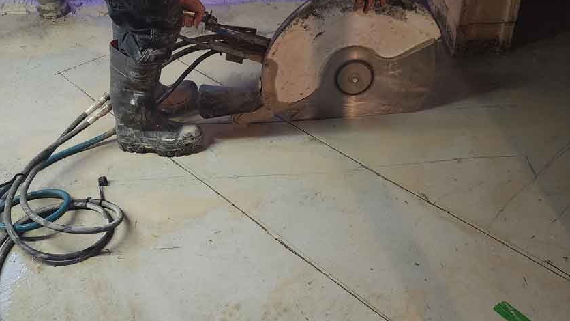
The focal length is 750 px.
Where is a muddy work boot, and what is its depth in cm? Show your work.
Pixel: (145, 111)
Opposite edges: (110, 48), (175, 156)
Size in the image = √((175 - 110)² + (156 - 48)²) = 126 px
True size ≈ 44.6 cm
Depth = focal length × true size / size in the image = 750 × 44.6 / 126 = 265.5 cm
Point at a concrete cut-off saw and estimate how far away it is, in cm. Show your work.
Pixel: (327, 60)
Opposite edges: (202, 89), (440, 46)
Size in the image = √((440 - 202)² + (89 - 46)²) = 242 px
True size ≈ 85.7 cm
Depth = focal length × true size / size in the image = 750 × 85.7 / 242 = 265.6 cm
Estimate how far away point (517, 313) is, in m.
2.06
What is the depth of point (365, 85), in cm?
275.1
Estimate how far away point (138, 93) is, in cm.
261.2
